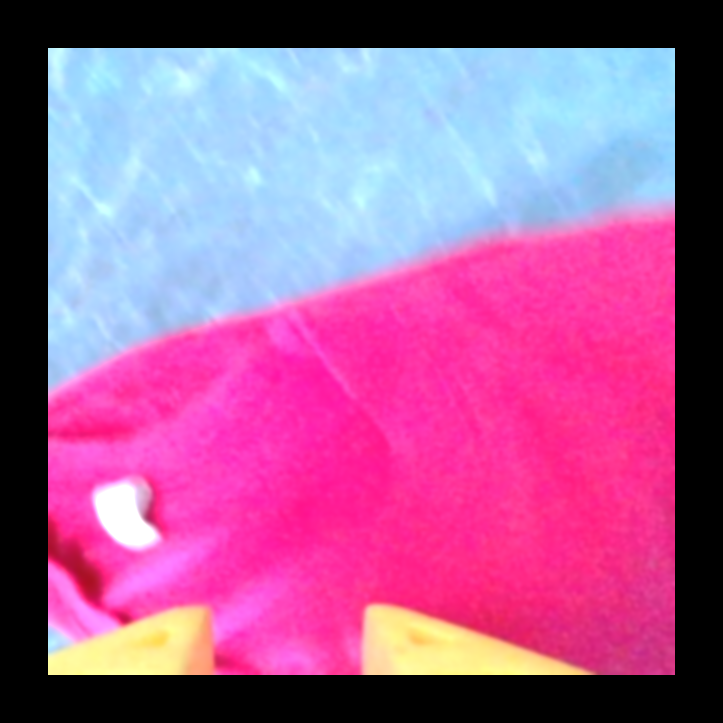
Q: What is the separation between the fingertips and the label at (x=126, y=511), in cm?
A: 8.8
